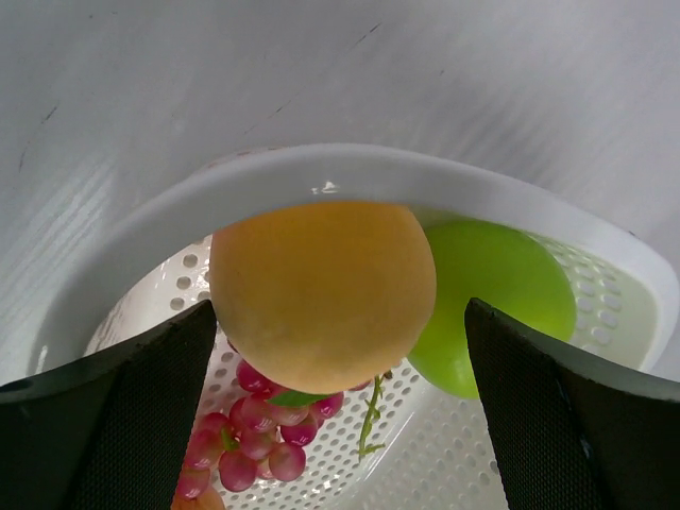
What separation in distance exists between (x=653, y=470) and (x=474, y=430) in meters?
0.23

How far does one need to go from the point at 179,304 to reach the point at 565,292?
0.557ft

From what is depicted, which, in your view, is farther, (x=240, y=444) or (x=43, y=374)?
(x=240, y=444)

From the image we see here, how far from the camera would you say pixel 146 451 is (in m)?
0.10

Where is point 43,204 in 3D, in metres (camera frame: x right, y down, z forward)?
(-0.107, -0.019, 0.146)

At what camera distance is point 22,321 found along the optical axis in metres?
0.17

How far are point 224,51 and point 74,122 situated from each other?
0.181 feet

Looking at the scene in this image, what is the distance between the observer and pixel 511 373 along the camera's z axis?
106 millimetres

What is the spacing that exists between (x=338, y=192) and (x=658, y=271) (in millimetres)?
140

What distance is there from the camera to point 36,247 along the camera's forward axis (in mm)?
153

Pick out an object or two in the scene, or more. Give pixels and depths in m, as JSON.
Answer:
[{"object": "orange", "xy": [319, 292], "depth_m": 0.125}, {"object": "grapes", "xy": [255, 436], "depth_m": 0.209}, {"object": "green apple", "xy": [493, 292], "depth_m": 0.176}]

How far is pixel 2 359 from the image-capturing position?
17.5cm

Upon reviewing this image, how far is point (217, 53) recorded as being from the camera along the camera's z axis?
141 mm

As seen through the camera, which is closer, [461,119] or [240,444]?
[461,119]

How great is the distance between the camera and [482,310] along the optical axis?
130 mm

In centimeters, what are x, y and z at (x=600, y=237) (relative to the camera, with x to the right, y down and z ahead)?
(8.5, -0.7, 13.6)

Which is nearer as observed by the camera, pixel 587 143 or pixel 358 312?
pixel 358 312

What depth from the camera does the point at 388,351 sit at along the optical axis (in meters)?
0.14
